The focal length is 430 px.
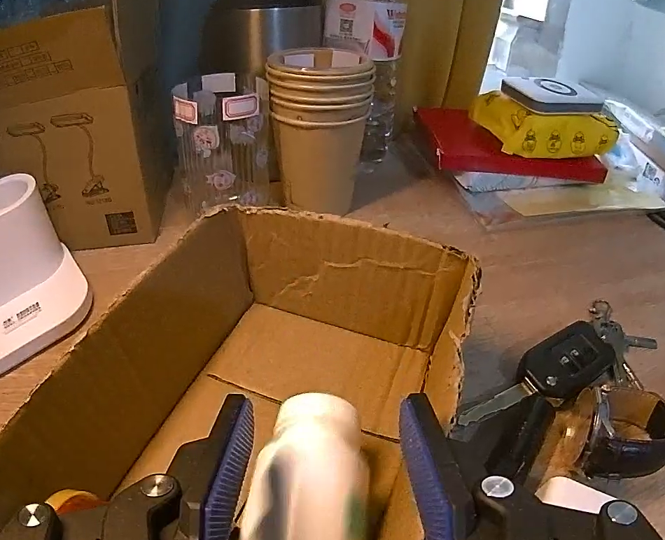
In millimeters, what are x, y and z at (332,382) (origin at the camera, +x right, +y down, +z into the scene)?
(0, 54, 206)

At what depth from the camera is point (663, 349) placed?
0.23m

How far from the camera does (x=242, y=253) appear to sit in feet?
0.73

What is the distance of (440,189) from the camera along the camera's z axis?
1.195 ft

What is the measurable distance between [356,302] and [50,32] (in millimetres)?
224

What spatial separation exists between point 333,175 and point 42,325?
0.21 metres

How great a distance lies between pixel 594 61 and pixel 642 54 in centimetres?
30.3

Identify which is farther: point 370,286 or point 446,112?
point 446,112

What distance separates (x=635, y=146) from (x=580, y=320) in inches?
11.65

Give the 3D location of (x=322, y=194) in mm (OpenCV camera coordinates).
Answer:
(-7, -54, 307)

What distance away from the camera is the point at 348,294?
217 mm

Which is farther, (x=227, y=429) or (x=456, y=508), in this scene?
(x=227, y=429)

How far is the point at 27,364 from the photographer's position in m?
0.20

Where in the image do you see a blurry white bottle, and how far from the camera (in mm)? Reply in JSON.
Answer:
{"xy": [307, 506], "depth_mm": 119}

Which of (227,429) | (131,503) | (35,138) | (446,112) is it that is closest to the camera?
(131,503)

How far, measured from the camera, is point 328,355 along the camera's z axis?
21.7 cm

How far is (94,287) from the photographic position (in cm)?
25.6

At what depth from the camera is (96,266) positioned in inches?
10.71
